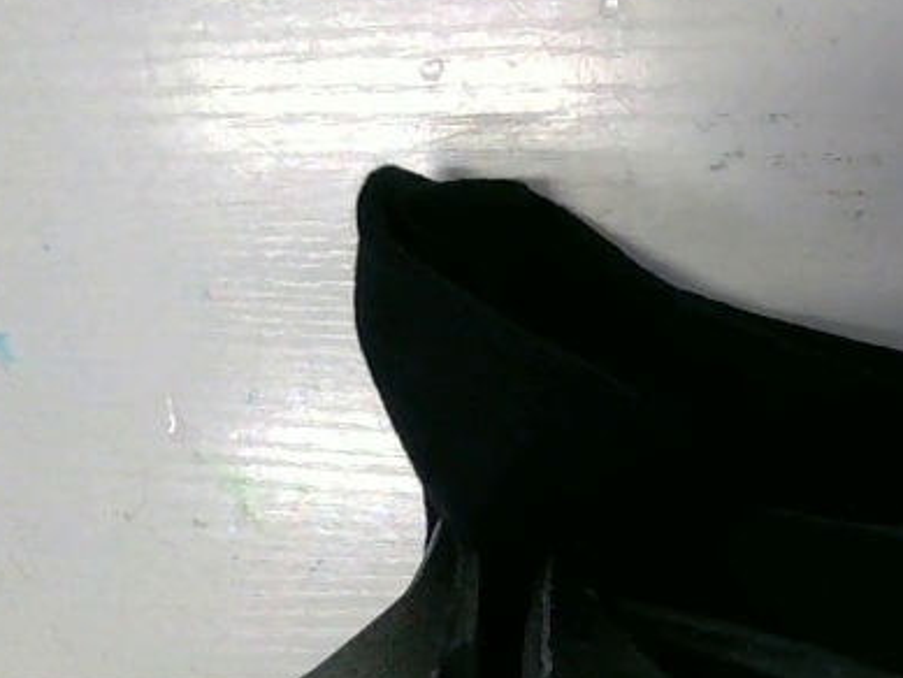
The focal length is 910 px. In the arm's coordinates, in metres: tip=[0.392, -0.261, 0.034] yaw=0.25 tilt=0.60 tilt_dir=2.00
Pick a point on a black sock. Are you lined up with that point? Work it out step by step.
Black sock: at (586, 370)
Going straight down, the gripper lands at: (543, 492)
Offset right in the image ≈ 0.011 m
Offset up in the image ≈ 0.031 m
Image right, in the arm's axes = (cos(yaw), sin(yaw)) = (cos(0.25), sin(0.25)) = (0.969, 0.247)
Image up, in the arm's axes = (-sin(yaw), cos(yaw)) = (-0.247, 0.969)
Move = offset right × image right + offset up × image up = 0.011 × (0.969, 0.247) + 0.031 × (-0.247, 0.969) = (0.003, 0.033) m
Target = tip + move = (0.392, -0.261) + (0.003, 0.033) = (0.395, -0.228) m
Length of the move = √(0.003² + 0.033²) = 0.033 m
Lined up (within 0.02 m)? 0.033 ≥ 0.02, so no
